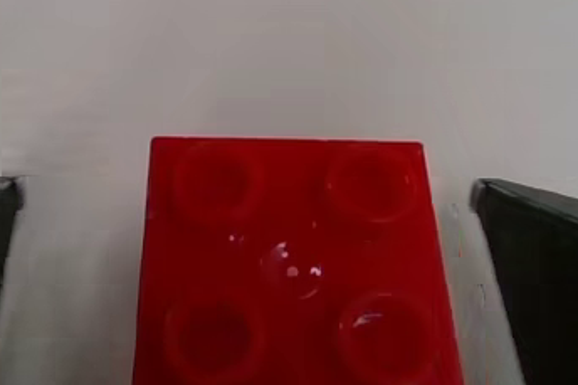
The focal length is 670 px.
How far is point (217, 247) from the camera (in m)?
0.071
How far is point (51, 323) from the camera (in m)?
0.096
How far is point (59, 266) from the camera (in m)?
0.100
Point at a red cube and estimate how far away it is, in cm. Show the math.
Pixel: (296, 343)
Opposite edges: (139, 302), (448, 306)
Size in pixels = √((448 - 139)² + (306 - 302)²) = 309 px
Physical size ≈ 3.1 cm
Distance = focal length · physical size / size in pixels = 670 · 3.1 / 309 = 6.7 cm
